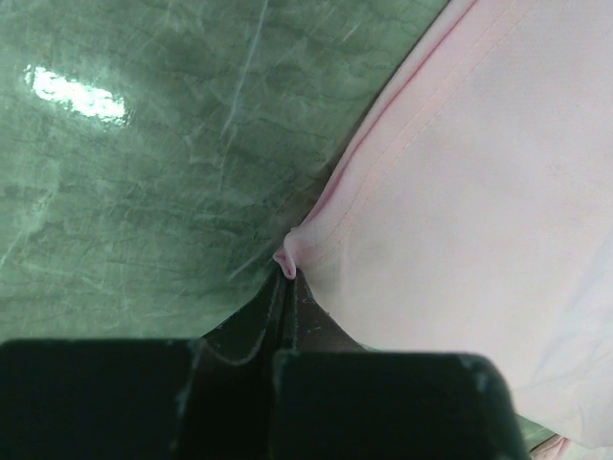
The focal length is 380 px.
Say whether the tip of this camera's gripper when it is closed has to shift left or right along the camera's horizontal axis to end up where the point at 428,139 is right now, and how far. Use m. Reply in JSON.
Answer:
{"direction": "right", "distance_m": 0.050}

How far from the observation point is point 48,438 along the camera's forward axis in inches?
1.14

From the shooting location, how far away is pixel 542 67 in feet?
0.42

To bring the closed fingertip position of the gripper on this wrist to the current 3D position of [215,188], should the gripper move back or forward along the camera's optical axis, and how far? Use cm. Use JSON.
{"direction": "back", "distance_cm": 2.5}

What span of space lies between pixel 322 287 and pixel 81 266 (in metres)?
0.09

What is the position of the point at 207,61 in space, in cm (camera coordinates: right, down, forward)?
(-2.7, -4.7, 10.3)

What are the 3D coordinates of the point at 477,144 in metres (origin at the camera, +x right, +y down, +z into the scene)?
(0.064, -0.033, 0.139)

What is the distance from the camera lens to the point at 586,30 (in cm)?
12.5

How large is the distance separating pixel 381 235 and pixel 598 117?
96 millimetres

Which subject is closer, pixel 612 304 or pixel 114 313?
pixel 114 313

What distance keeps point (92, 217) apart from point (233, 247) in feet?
0.15

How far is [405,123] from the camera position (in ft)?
0.42

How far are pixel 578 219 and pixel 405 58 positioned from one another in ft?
0.40

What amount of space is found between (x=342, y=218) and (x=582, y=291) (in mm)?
160

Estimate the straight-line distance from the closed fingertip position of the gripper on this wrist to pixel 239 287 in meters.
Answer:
0.02

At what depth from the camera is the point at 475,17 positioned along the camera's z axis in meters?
0.11

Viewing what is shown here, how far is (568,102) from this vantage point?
13.8 centimetres

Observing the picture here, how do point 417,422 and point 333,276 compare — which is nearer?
point 417,422

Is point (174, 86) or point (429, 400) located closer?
point (429, 400)

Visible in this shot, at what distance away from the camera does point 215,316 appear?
15.6cm

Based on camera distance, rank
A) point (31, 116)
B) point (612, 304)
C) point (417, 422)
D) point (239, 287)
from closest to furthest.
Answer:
point (417, 422)
point (31, 116)
point (239, 287)
point (612, 304)

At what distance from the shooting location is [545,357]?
23.2 centimetres

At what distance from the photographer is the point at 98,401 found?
3.1 centimetres

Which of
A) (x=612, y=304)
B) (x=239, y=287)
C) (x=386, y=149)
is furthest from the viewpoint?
(x=612, y=304)

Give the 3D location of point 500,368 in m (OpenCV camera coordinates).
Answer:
(0.118, 0.082, 0.225)

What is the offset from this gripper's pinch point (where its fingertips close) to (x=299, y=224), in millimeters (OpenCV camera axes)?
(4, -21, -8)

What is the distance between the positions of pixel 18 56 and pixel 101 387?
3.89 inches
